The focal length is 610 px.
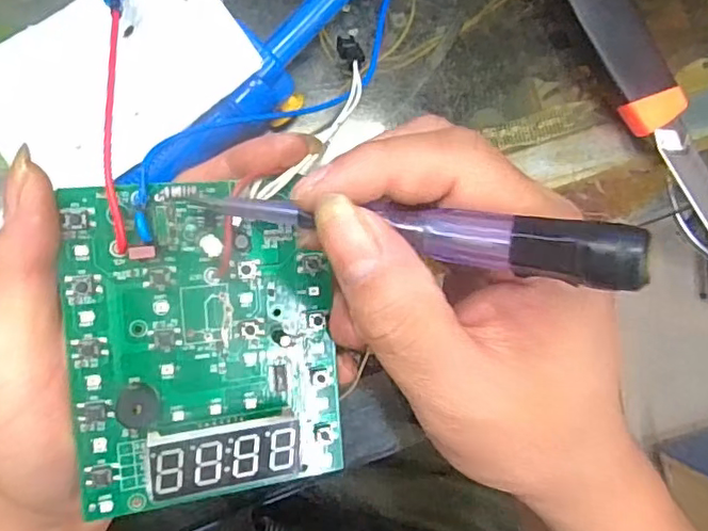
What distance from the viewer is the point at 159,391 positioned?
21.5 cm

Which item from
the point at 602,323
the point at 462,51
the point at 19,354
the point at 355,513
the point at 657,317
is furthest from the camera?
the point at 657,317

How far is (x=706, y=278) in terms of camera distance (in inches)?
48.93

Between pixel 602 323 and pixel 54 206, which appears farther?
pixel 54 206

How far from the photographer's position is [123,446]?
0.699 ft

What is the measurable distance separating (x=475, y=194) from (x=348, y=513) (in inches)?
15.43

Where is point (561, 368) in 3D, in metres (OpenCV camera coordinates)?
(0.057, 0.028, 0.166)

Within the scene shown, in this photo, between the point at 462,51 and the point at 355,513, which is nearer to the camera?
the point at 462,51

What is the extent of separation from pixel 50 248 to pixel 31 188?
0.021 metres

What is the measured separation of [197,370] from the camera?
0.218 metres

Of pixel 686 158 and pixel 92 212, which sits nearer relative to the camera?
pixel 92 212

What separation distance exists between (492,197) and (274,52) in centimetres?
14.0

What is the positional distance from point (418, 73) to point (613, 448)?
184 mm

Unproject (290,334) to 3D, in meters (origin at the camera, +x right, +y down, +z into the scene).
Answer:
(-0.023, 0.025, 0.227)

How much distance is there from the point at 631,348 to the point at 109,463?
1207mm

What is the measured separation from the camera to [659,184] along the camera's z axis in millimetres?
312

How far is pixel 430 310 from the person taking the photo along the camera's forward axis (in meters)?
0.154

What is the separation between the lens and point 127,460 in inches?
8.43

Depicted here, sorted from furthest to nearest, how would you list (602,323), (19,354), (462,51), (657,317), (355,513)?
(657,317), (355,513), (462,51), (19,354), (602,323)

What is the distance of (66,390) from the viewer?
205 mm

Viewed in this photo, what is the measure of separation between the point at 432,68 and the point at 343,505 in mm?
347

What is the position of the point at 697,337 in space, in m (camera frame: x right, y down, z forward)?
(0.721, 0.150, 1.269)

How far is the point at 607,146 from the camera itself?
1.019ft
